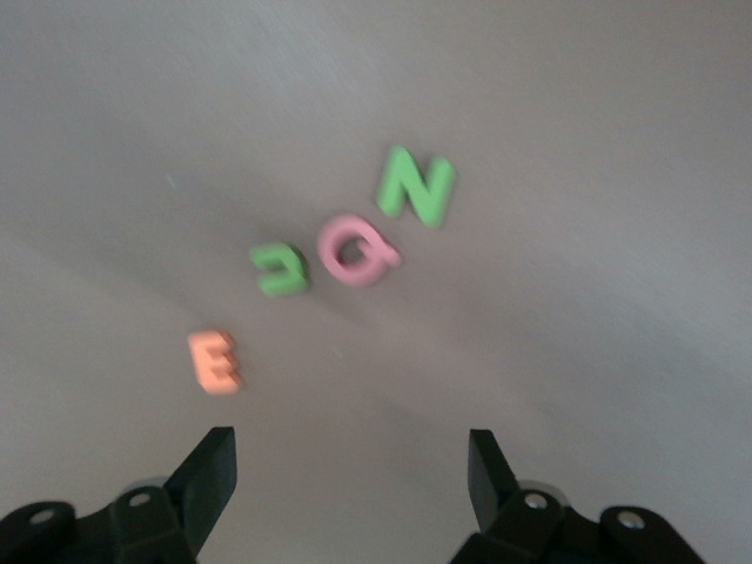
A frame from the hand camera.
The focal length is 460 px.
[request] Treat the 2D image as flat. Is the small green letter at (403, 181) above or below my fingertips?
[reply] In the 2D image, the small green letter at (403, 181) is above the fingertips.
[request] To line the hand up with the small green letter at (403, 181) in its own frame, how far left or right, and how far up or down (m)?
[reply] You'd move 0.022 m to the right and 0.108 m up.
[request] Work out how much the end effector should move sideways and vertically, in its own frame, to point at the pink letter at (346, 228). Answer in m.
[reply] The alignment correction needed for the pink letter at (346, 228) in the gripper frame is 0.007 m to the left and 0.085 m up.
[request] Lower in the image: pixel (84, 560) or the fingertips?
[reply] In the image, pixel (84, 560) appears lower than the fingertips.
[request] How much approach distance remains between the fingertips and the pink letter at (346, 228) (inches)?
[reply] 2.8 in along the approach axis.
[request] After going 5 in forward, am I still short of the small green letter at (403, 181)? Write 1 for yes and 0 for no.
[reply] 0
